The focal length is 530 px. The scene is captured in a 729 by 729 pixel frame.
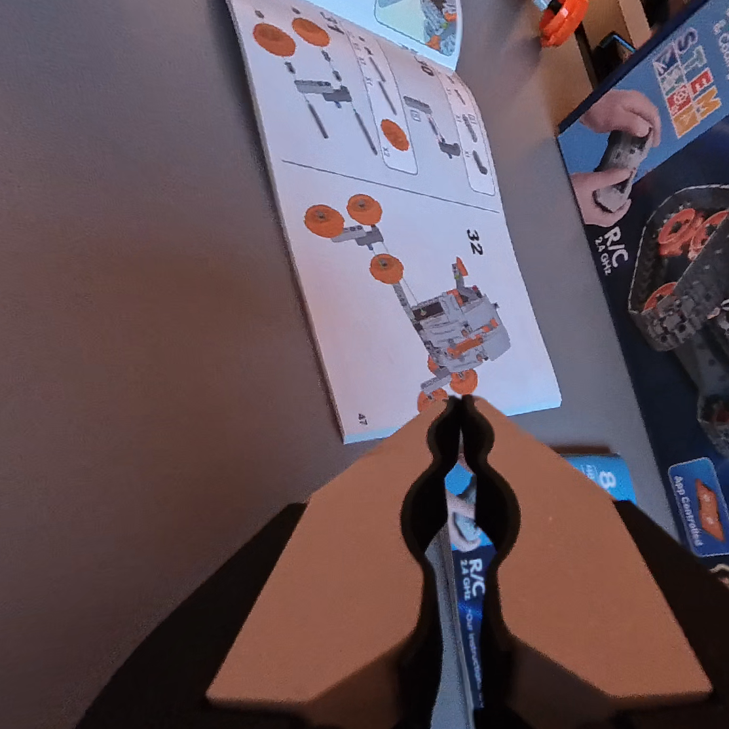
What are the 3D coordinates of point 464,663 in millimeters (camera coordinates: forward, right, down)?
(164, 34, 103)

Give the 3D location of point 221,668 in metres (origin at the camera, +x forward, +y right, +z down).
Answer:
(0.067, -0.018, 0.040)

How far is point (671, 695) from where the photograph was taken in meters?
0.052

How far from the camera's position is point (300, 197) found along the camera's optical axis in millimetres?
209

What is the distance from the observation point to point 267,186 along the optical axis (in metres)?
0.206

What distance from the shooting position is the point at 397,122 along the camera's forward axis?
250mm

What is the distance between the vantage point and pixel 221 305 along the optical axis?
17.7 cm

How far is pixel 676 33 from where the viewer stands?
277mm

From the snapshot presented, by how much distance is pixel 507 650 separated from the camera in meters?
0.063

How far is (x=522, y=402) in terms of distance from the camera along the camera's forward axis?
9.09 inches

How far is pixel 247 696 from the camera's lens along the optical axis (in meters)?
0.063
